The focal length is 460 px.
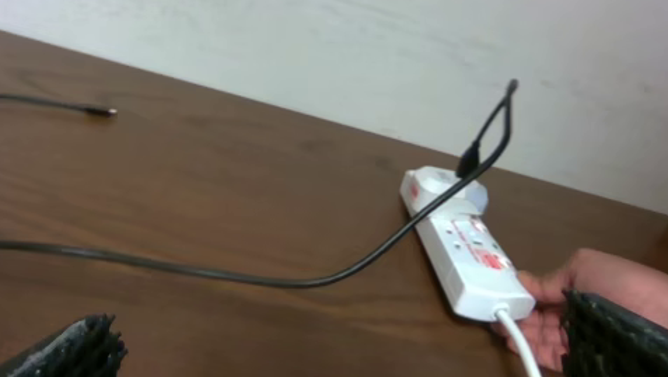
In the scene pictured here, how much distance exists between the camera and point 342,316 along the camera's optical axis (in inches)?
12.88

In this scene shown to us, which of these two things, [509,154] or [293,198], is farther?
[509,154]

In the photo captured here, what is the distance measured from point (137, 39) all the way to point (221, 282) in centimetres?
39.4

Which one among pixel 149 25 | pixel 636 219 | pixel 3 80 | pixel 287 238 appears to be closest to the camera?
pixel 287 238

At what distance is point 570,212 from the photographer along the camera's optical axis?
0.59 m

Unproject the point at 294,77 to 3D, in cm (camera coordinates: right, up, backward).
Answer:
(-5.1, 14.4, -59.0)

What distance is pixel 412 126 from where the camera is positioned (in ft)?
2.04

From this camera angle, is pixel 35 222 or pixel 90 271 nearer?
pixel 90 271

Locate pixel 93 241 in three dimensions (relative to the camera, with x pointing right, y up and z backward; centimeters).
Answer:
(-17.1, -3.8, -31.8)

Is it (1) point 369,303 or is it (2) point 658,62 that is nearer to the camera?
(1) point 369,303

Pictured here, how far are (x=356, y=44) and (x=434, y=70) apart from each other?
0.11m

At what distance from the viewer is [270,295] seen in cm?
32.5

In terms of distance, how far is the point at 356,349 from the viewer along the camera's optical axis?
0.30 meters

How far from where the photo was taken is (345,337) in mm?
312

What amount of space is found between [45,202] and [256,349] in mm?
199

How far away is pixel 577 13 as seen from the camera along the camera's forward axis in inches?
21.42

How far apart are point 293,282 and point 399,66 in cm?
34.9

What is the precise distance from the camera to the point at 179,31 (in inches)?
22.14

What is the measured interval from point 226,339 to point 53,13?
19.71 inches

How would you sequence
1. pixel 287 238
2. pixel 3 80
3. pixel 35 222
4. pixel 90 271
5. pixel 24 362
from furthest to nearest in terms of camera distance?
pixel 3 80, pixel 287 238, pixel 35 222, pixel 90 271, pixel 24 362

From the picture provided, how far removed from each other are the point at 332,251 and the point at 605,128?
1.505 feet

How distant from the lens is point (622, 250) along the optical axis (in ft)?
1.78

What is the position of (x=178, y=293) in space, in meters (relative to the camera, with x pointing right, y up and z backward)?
(-0.104, -0.070, -0.302)
